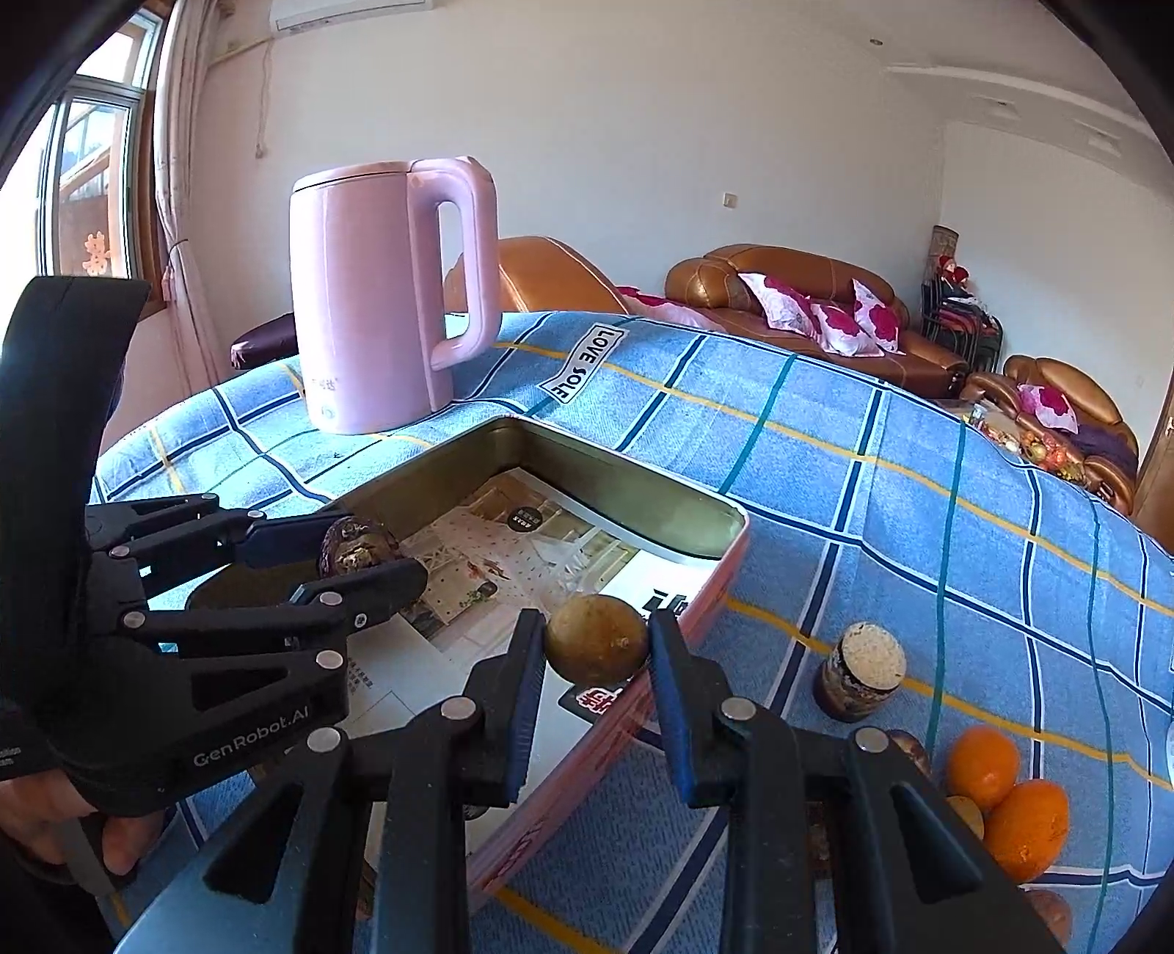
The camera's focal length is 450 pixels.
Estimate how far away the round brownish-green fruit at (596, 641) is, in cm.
11.9
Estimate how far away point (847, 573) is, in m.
0.215
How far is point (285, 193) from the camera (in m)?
1.311
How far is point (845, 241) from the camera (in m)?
2.479
